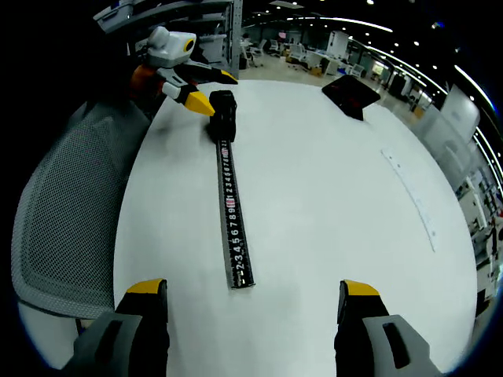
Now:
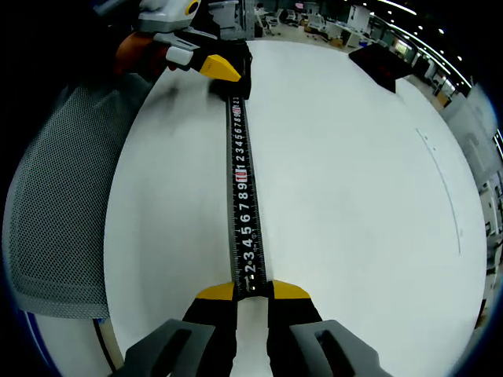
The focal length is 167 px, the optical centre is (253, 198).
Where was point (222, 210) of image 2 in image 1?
[217, 227]
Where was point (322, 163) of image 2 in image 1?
[292, 189]
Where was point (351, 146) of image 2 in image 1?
[317, 173]
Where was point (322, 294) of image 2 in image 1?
[298, 287]
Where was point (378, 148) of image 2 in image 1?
[341, 172]
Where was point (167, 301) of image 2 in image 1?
[172, 299]
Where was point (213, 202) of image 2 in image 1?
[209, 220]
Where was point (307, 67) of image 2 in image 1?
[284, 105]
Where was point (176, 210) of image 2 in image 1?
[180, 227]
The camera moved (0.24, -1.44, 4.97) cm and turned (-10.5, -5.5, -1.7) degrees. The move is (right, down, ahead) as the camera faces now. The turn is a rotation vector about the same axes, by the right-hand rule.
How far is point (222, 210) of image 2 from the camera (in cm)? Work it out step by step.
Same point in image 1: (217, 227)
Lens distortion: small
With the camera's turn undone = (217, 227) rotated by (10.5, 5.5, 1.7) degrees = (234, 195)
Shift in y = 195 − 210 = -15 px
Pixels from centre = 195 − 198 = -3 px
Depth = (focal length × move down − pixels from centre × move ahead) / shift = (167 × (-1.44) − (-3) × 4.97) / (-15) = (-240.48 − (-14.91)) / (-15) = -225.57 / (-15) = 15.0 cm
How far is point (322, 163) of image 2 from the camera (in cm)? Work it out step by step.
Same point in image 1: (292, 189)
Lens distortion: too large to triangulate
Depth ≈ 16.2 cm
